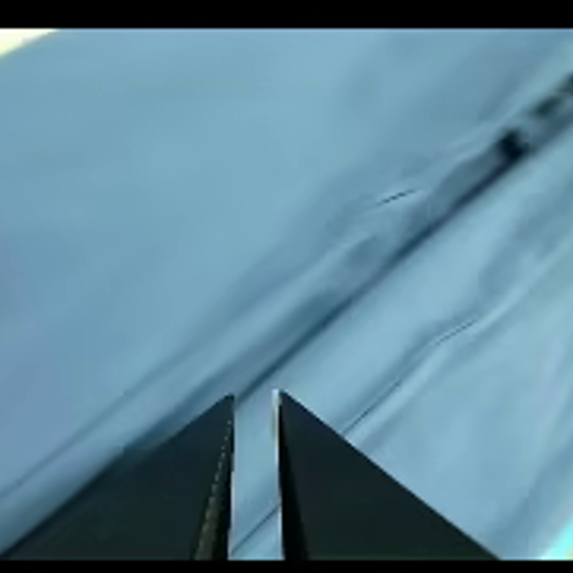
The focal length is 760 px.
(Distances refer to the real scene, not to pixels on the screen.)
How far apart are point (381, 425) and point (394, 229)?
0.072 m

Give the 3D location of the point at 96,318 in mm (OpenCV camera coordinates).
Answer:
(-58, 10, 229)

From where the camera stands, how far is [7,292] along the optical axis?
21.7cm

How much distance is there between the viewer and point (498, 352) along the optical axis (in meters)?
0.305

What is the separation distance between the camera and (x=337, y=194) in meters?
0.272

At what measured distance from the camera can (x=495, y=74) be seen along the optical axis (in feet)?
1.016

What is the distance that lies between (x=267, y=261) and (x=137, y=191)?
0.050 meters

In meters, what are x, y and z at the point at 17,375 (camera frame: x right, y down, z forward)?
(-0.079, 0.026, 0.218)

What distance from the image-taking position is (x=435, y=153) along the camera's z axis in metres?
0.293

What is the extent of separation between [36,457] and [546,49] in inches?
10.10

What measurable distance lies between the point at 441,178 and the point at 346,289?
61 millimetres

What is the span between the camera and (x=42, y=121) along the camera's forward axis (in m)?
0.223

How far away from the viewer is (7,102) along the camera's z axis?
0.218m

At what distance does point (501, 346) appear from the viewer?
0.305 metres

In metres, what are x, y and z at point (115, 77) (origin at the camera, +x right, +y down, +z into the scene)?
(-0.053, -0.064, 0.234)

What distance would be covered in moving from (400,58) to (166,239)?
0.116 m

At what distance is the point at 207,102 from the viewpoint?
248mm

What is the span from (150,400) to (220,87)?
0.343 feet
